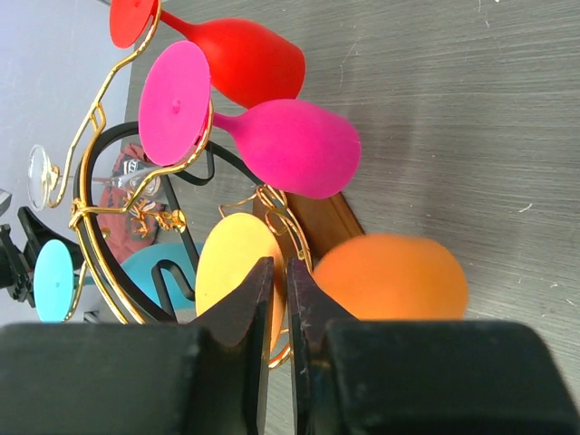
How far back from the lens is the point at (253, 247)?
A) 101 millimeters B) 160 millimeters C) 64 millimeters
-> B) 160 millimeters
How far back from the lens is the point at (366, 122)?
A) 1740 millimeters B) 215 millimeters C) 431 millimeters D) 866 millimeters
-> C) 431 millimeters
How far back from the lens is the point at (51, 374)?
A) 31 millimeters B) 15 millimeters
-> A) 31 millimeters
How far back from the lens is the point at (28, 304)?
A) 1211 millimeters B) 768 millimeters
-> B) 768 millimeters
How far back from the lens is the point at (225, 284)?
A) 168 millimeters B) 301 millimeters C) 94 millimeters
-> A) 168 millimeters
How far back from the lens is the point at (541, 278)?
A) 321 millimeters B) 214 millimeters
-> A) 321 millimeters
